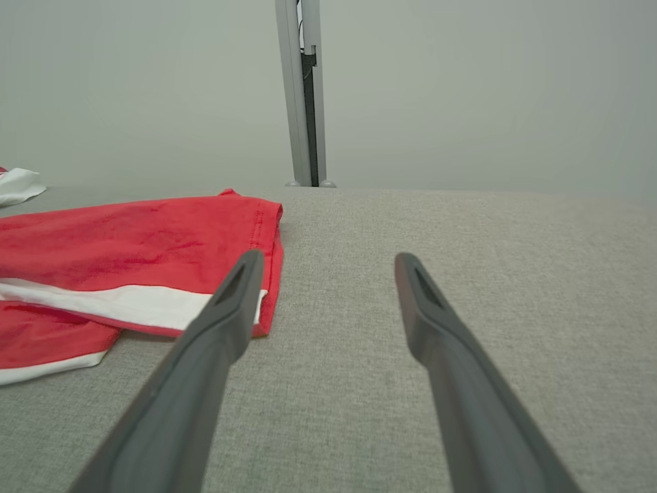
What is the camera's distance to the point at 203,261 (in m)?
0.250

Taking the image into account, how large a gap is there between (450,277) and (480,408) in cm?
20.0

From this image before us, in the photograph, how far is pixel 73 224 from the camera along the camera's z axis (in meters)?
0.256

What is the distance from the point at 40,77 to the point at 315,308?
84.7 cm

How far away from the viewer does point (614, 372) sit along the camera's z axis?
0.180 meters

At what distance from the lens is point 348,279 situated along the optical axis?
25.3cm

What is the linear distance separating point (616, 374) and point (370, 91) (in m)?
0.574

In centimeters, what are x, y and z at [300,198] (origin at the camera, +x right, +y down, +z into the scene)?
(-3.2, -5.6, 38.7)

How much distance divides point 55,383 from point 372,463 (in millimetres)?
185

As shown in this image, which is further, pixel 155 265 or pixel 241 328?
pixel 155 265

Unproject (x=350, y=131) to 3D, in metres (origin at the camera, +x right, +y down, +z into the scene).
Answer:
(0.044, -0.231, 0.662)

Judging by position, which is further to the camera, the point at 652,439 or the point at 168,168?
the point at 168,168

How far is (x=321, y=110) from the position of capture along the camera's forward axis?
0.648m

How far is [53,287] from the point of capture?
0.228 metres

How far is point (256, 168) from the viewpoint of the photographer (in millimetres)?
723

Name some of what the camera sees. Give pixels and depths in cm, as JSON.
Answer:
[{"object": "shorts", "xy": [102, 253], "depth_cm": 24.4}]

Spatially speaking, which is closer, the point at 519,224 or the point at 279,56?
the point at 519,224

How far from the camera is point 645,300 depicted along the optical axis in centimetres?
22.4
